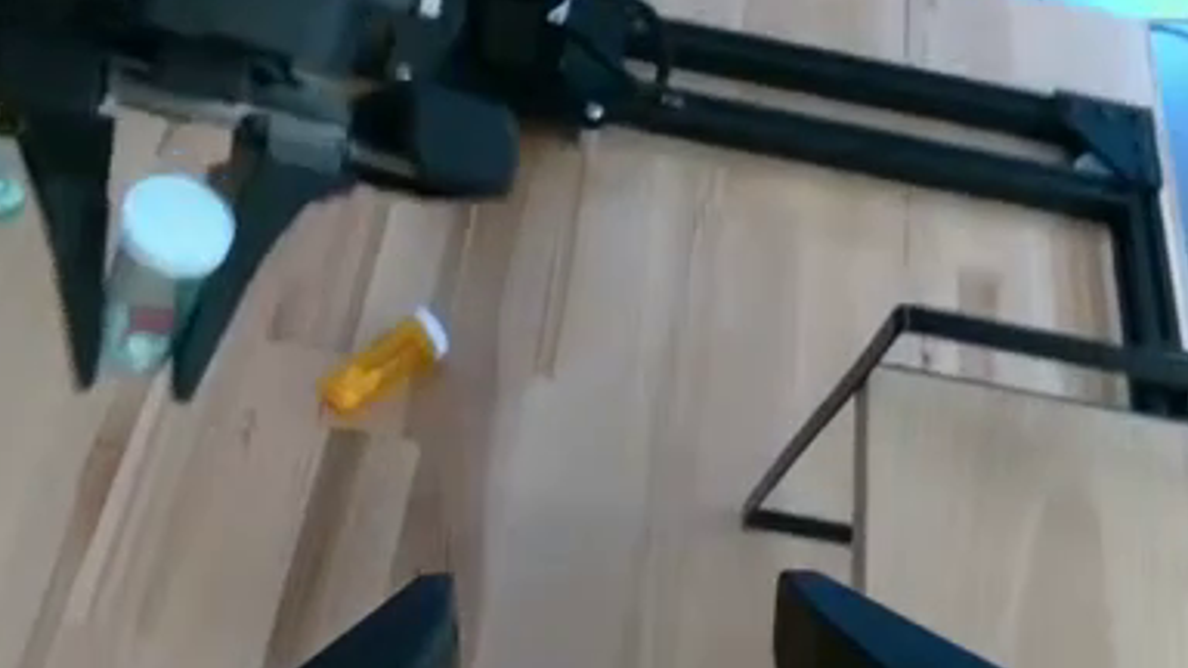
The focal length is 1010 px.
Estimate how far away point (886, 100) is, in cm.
58.9
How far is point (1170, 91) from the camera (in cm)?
190.0
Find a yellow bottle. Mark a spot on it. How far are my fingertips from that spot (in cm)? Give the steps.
Where the fingertips would meet: at (635, 612), depth: about 10.9 cm
Yellow bottle: at (413, 344), depth: about 47.6 cm
Ahead = object depth - fingertip depth = 47.6 - 10.9 = 36.7 cm
Right of the fingertips: about -7.0 cm
Down from the fingertips: about -6.4 cm
Distance = sqrt(ahead^2 + right^2 + down^2) = sqrt(36.7^2 + (-7.0)^2 + (-6.4)^2) = 37.9 cm
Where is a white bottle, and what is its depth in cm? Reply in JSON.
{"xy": [180, 227], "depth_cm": 23.9}
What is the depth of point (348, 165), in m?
0.273
